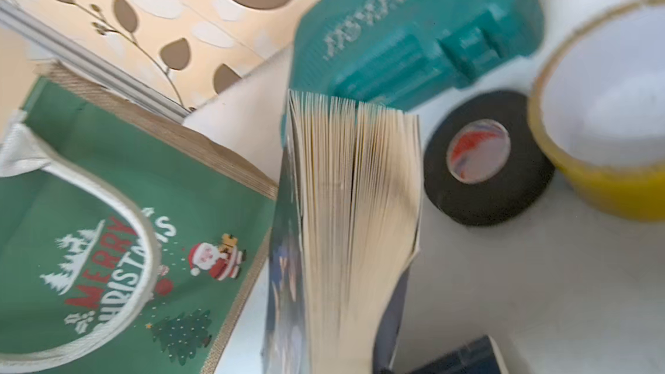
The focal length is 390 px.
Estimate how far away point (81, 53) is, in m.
0.788
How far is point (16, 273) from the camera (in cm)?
30.0
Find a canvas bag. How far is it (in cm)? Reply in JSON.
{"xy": [51, 271], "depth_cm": 31.6}
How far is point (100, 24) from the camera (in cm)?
70.6
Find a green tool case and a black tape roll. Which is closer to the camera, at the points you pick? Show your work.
Green tool case: pixel (415, 10), depth ~ 31.1 cm
Black tape roll: pixel (482, 161), depth ~ 25.7 cm
Comparison: 25.7 < 31.1
Closer to the camera: black tape roll
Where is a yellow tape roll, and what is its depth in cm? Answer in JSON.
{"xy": [658, 175], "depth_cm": 15.9}
